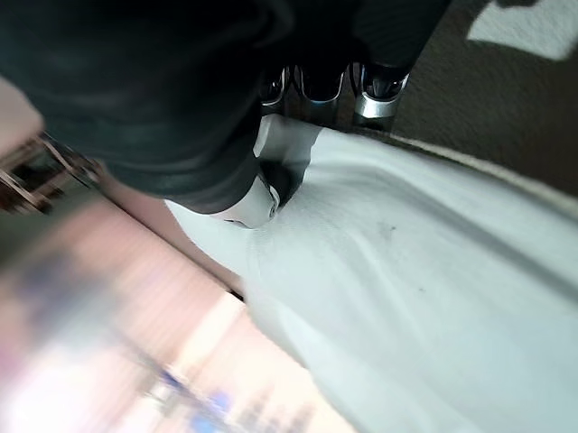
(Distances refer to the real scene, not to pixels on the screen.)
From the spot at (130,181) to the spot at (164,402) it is 156.4 centimetres.
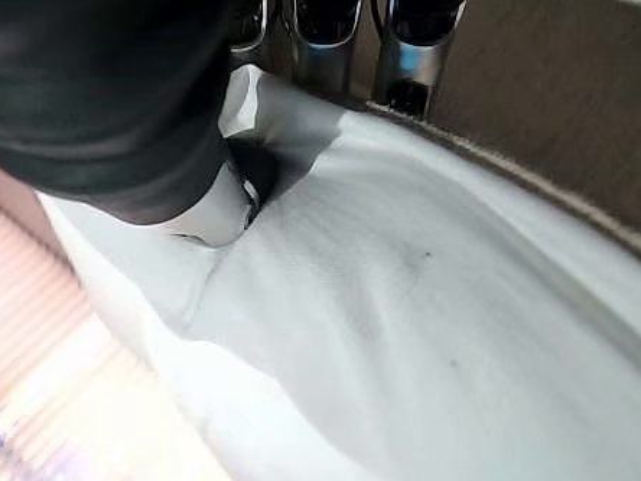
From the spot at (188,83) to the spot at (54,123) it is 2.2 centimetres.
